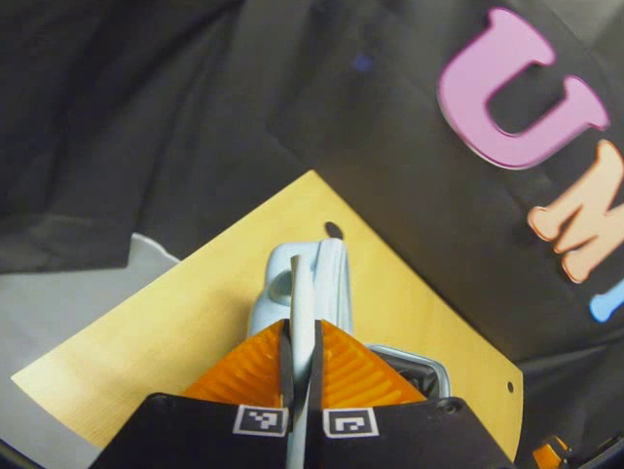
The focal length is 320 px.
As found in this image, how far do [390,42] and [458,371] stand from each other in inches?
32.25

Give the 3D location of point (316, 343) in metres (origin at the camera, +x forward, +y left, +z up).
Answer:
(0.123, -0.002, -0.052)

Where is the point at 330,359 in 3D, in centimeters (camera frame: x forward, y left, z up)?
(11.2, -0.7, -5.5)

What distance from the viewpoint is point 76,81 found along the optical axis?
0.37 meters

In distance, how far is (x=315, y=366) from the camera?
10.7 cm

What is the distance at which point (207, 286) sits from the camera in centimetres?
38.4

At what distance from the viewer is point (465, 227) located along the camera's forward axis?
637 millimetres

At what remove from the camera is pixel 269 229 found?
0.53 meters

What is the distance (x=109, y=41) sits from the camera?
34.9cm

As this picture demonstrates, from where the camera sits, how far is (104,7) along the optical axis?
0.898ft

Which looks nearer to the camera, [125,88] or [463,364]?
[125,88]

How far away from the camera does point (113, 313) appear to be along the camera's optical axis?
0.27m

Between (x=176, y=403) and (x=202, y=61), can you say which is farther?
(x=202, y=61)

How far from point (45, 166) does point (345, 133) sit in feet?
2.23

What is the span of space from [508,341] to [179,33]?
4.014 ft

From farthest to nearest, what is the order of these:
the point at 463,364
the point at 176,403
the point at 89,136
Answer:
the point at 463,364, the point at 89,136, the point at 176,403

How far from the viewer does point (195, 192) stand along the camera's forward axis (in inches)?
33.80

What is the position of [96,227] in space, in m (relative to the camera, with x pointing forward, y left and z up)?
(0.770, 0.639, 0.001)

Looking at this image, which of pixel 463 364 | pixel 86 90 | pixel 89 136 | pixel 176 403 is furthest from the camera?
pixel 463 364

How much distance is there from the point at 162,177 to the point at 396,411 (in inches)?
35.74

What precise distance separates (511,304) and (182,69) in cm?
103.0

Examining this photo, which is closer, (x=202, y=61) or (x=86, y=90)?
(x=86, y=90)

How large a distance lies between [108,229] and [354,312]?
76.3 cm
